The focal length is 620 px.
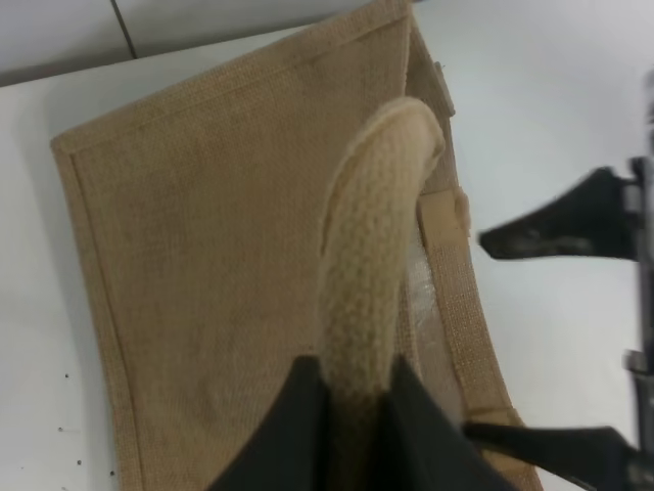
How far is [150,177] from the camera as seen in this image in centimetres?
41.1

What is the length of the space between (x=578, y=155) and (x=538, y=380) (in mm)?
155

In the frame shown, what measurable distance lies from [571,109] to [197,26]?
10.79 inches

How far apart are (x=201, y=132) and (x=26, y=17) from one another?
0.503 ft

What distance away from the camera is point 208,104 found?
1.297 ft

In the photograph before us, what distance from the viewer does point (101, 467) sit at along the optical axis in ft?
1.389

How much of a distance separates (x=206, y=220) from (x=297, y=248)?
0.066 m

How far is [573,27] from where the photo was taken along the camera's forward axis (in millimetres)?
441

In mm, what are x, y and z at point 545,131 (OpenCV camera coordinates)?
(151, -77, 432)

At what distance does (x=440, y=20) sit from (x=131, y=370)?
320mm

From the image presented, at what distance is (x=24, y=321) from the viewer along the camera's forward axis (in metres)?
0.430

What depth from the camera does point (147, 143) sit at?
0.411 m

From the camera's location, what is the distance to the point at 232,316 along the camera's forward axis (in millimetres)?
391

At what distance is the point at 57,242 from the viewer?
1.443ft

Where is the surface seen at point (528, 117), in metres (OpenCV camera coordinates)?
(0.140, -0.087, 0.432)

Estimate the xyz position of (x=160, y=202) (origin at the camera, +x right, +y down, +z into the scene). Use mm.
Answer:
(-108, -27, 409)

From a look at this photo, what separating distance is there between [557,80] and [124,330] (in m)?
0.344

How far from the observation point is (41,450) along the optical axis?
42.1 centimetres
